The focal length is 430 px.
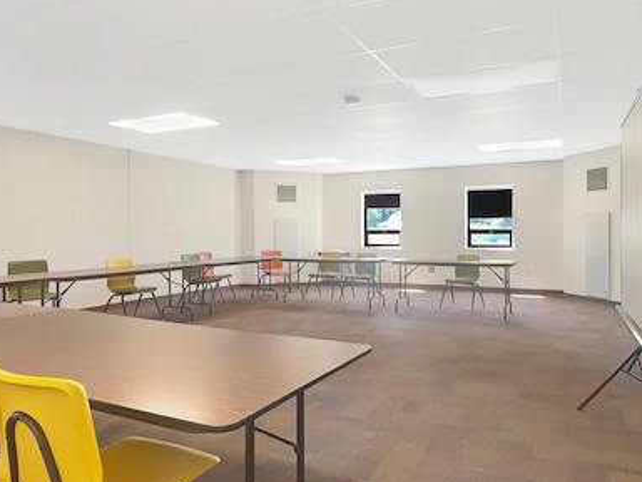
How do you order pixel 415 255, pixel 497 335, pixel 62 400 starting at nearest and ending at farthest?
pixel 62 400
pixel 497 335
pixel 415 255

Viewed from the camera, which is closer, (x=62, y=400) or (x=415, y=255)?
(x=62, y=400)

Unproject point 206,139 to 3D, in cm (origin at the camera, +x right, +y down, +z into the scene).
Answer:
(-166, -155, 700)

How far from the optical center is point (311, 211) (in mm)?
10761

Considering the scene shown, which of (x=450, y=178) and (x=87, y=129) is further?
(x=450, y=178)

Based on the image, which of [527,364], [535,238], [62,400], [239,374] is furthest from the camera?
[535,238]

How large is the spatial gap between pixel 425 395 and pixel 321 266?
607cm

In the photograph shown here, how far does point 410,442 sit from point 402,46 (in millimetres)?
2776

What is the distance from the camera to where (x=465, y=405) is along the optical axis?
10.1ft

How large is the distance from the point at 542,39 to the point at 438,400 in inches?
110

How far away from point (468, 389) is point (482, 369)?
1.89ft

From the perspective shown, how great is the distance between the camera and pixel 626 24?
2618 mm

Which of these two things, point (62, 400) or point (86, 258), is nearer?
point (62, 400)

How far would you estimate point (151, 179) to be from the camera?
27.8 feet

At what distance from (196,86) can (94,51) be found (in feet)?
3.10

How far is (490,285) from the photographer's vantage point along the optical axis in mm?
8718

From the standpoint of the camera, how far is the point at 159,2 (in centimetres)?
280

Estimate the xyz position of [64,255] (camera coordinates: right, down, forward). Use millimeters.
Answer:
(-3728, 205, 7245)

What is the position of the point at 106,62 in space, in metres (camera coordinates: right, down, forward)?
(-1.69, -1.46, 3.86)

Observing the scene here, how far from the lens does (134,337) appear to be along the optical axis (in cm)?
228

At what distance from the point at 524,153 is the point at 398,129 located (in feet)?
9.70

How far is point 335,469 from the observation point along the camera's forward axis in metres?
2.37

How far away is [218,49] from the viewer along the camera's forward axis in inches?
137
